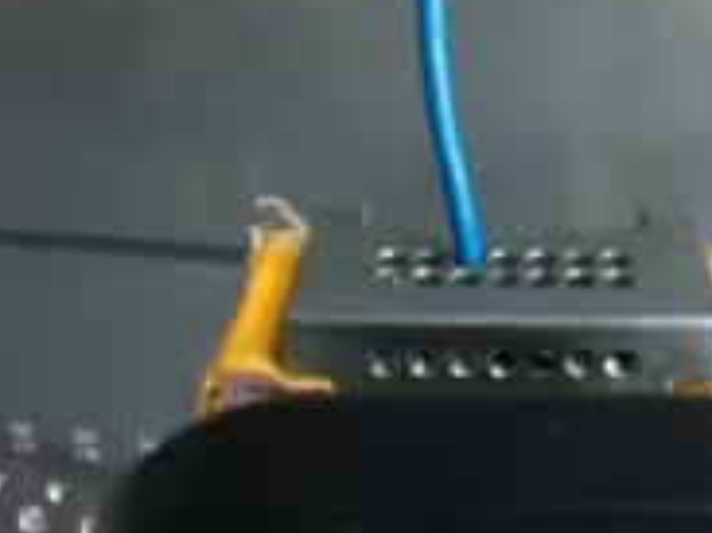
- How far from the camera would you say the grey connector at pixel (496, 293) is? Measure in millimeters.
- Its depth is about 116 mm.
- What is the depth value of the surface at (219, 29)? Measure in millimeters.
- About 264 mm from the camera.
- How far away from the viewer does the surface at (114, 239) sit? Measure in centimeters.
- It's roughly 29.4 cm from the lens.
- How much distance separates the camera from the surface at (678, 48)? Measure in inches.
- About 8.7 in from the camera.
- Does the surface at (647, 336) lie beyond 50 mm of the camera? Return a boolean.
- true
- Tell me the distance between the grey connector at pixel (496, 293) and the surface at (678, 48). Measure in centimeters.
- ~12.5 cm
